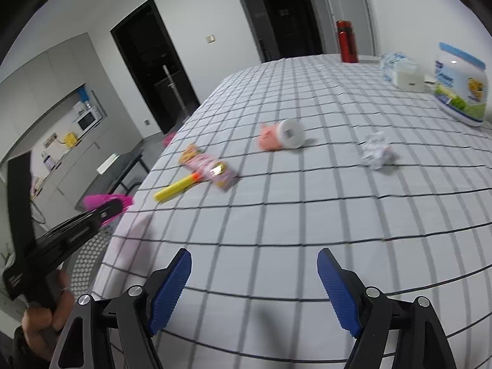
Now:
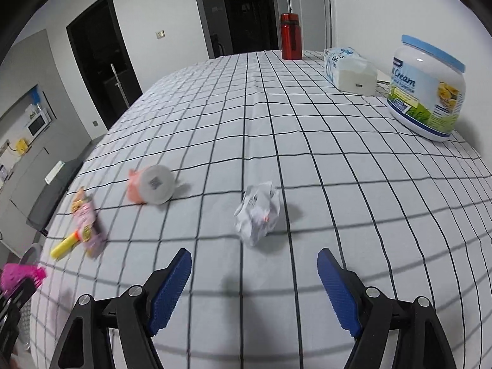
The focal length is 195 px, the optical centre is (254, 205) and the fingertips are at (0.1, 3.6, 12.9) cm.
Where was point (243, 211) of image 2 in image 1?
[369, 145]
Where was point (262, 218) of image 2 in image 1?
[384, 148]
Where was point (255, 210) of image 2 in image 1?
[379, 145]
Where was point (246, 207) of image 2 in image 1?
[370, 144]
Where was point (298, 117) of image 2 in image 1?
[376, 104]
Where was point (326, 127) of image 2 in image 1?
[398, 112]
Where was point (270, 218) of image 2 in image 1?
[388, 150]
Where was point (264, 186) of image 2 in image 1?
[378, 135]
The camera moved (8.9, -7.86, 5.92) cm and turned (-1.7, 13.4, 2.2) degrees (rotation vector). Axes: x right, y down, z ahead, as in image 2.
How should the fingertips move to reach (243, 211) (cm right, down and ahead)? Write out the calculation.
Same point in image 1: (369, 145)
Lens distortion: too large to triangulate
Depth ≈ 14.1 cm
Right of the camera = (x - centre x) * depth / focal length = (243 - 254) * 14.1 / 195 = -0.8 cm
Down from the camera = (y - centre y) * depth / focal length = (211 - 205) * 14.1 / 195 = 0.4 cm
From the fingertips = (right, down, depth) - fingertips = (-0.8, 0.4, 14.1) - (0.1, 3.6, 12.9) = (-0.9, -3.2, 1.2) cm
Between the fingers? no
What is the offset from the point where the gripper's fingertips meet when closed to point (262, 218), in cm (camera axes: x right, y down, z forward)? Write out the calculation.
Same point in image 1: (384, 148)
Lens distortion: too large to triangulate
Depth ≈ 13.2 cm
Right of the camera = (x - centre x) * depth / focal length = (262 - 254) * 13.2 / 195 = 0.5 cm
Down from the camera = (y - centre y) * depth / focal length = (218 - 205) * 13.2 / 195 = 0.9 cm
From the fingertips = (right, down, depth) - fingertips = (0.5, 0.9, 13.2) - (0.1, 3.6, 12.9) = (0.4, -2.7, 0.3) cm
Between the fingers? no
